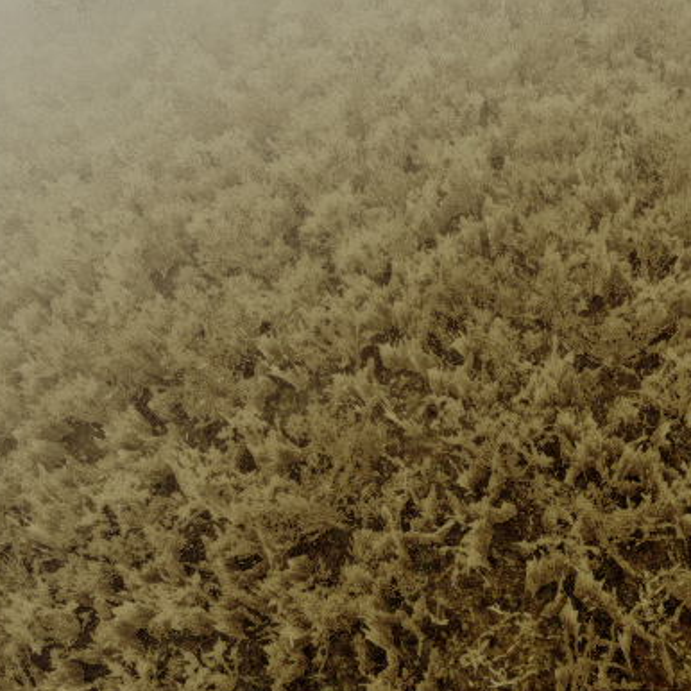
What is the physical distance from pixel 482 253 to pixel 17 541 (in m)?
4.57

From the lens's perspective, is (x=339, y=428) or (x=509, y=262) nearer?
(x=339, y=428)

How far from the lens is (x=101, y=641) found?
13.4 feet

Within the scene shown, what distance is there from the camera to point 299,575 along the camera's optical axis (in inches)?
155

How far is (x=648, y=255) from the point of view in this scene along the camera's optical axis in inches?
168

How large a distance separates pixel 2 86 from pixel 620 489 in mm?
12128

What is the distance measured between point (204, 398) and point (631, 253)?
382 centimetres

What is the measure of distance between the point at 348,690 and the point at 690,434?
2751 mm

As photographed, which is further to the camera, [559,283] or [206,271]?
[206,271]

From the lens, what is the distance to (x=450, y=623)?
352cm

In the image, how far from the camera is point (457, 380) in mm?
4192

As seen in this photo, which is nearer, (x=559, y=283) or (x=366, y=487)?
(x=366, y=487)

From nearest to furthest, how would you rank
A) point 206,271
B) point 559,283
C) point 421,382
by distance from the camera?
point 559,283, point 421,382, point 206,271

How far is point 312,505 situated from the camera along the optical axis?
402cm

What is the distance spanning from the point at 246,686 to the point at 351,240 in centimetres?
345

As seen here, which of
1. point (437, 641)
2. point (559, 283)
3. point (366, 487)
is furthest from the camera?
point (559, 283)

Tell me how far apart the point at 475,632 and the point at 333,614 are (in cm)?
87

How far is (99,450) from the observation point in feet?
18.2

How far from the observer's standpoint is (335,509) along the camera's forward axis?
13.2 feet

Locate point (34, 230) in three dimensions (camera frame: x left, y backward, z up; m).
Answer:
(3.74, -7.79, 1.43)

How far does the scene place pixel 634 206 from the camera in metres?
4.92

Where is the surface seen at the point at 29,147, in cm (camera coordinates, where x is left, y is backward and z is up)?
(484, -992, 312)

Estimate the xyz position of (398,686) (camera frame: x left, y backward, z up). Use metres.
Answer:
(-0.31, -3.10, -1.84)
